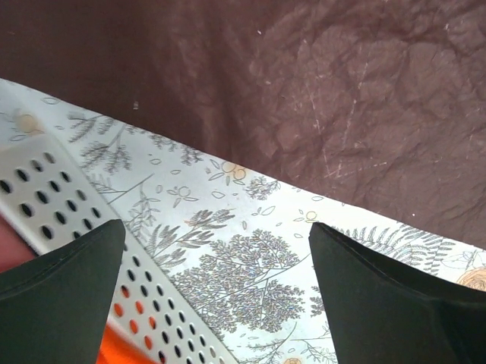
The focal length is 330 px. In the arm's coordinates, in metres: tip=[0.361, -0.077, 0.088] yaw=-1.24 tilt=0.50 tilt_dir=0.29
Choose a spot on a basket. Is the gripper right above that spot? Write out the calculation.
Basket: at (52, 197)
Going straight down, the gripper lands at: (218, 164)
Offset right in the image ≈ -0.093 m
Offset up in the image ≈ -0.004 m
Image right, in the arm's axes = (cos(yaw), sin(yaw)) = (cos(-1.24), sin(-1.24)) = (0.325, -0.946)
Image up, in the arm's axes = (-sin(yaw), cos(yaw)) = (0.946, 0.325)
Move = offset right · image right + offset up · image up = -0.093 · (0.325, -0.946) + (-0.004) · (0.946, 0.325) = (-0.034, 0.087) m
Target = tip + move = (0.361, -0.077) + (-0.034, 0.087) = (0.327, 0.010) m
Distance to move = √((-0.034)² + 0.087²) = 0.093 m
Lined up (within 0.02 m)? 0.093 ≥ 0.02, so no
